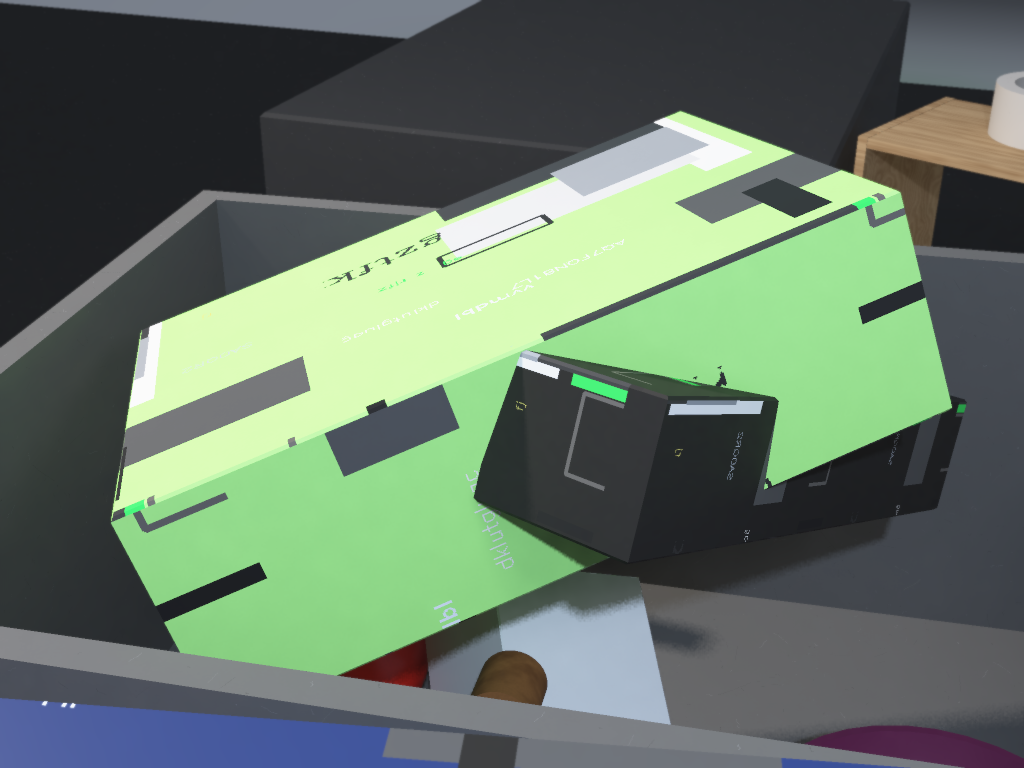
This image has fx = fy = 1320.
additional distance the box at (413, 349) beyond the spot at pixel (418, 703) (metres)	0.06
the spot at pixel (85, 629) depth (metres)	0.48
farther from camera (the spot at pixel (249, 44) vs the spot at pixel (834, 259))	spot at pixel (249, 44)
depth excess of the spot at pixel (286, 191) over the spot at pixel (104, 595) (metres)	0.87
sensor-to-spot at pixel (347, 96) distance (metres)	1.39
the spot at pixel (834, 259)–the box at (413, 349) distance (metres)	0.11
